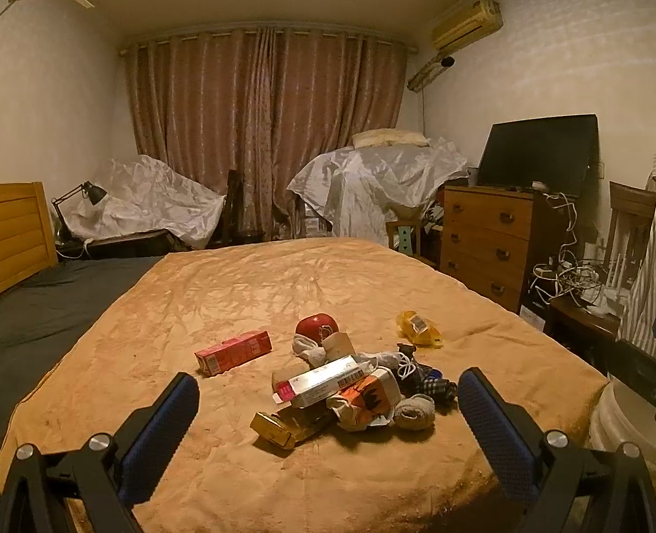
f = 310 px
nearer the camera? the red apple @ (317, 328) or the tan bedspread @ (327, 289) It looks like the red apple is nearer.
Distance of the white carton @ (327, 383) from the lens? It's 0.355 m away.
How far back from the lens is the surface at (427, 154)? Estimated at 2.310 m.
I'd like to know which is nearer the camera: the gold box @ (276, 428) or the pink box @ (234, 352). The gold box is nearer.
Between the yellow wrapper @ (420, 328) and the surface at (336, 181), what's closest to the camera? The yellow wrapper @ (420, 328), it seems.
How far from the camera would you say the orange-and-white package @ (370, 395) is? About 0.343 m from the camera.
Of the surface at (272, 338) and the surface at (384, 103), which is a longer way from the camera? The surface at (384, 103) is the farther one.
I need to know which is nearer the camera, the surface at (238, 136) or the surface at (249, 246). Looks like the surface at (249, 246).
